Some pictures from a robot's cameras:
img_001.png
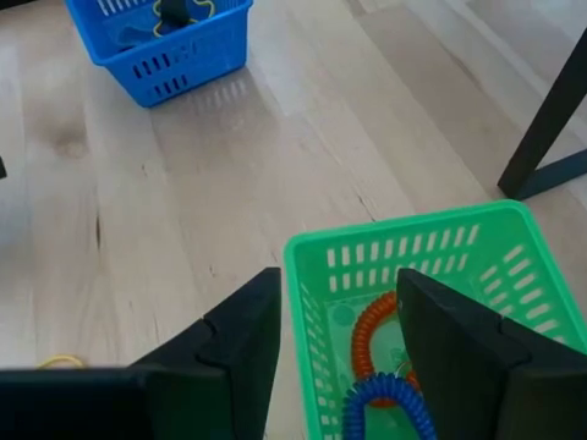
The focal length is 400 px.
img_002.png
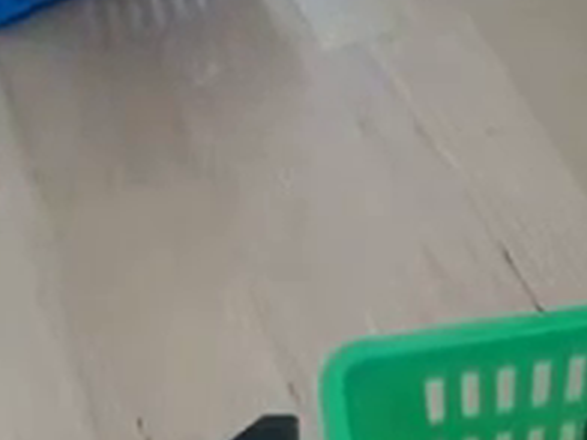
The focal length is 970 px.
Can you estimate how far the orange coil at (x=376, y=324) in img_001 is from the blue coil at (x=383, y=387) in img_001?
38 millimeters
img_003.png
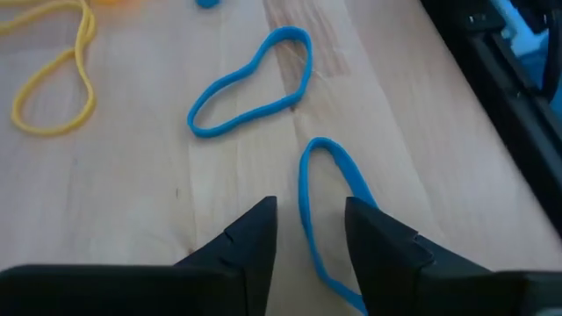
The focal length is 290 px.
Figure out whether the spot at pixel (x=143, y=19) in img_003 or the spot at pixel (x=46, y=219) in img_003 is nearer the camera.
the spot at pixel (x=46, y=219) in img_003
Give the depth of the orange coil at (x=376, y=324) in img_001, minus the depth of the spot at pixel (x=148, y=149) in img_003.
87 millimeters
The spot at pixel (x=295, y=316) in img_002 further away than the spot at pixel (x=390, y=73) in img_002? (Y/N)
N
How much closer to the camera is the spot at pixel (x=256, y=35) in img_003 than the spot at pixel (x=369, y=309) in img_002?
103 millimeters
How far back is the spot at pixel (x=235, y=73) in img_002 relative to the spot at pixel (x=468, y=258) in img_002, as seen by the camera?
46 millimeters
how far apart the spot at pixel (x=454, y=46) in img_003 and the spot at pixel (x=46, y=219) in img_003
203 millimeters
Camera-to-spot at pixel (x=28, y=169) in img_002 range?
288 millimeters
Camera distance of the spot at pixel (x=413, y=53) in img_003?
145 millimeters
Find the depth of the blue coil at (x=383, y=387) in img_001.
173 millimeters
